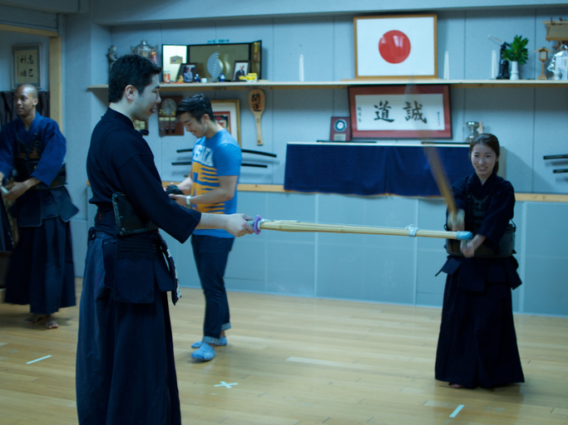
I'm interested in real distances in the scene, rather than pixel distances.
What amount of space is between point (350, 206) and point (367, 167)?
0.37 metres

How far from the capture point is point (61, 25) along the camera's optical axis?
615 centimetres

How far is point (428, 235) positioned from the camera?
2370 millimetres

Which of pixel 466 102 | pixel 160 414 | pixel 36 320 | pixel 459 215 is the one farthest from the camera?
pixel 466 102

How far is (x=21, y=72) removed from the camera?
21.0 ft

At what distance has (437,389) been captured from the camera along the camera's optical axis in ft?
10.7

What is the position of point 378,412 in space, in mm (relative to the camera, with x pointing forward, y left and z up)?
(2958, -451, -951)

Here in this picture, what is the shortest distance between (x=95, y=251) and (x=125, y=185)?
0.34 metres

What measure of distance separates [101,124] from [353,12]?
376cm

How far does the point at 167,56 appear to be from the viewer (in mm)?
6037

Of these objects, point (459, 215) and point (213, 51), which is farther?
point (213, 51)

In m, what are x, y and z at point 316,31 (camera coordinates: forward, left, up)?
(5.68, -0.30, 1.65)

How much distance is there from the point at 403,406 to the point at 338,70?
3.44 m

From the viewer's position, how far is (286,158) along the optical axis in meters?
5.46

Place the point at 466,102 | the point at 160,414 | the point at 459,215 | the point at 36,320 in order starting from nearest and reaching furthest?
the point at 160,414 → the point at 459,215 → the point at 36,320 → the point at 466,102

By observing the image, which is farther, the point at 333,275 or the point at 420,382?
the point at 333,275

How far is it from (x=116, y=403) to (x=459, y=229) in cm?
183

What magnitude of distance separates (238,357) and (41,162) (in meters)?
1.91

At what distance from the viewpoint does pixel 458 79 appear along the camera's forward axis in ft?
17.4

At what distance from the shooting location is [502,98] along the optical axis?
523 cm

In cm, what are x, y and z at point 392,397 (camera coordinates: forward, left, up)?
(316, -55, -94)

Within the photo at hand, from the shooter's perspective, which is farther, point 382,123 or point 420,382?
point 382,123

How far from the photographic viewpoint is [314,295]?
5532 mm
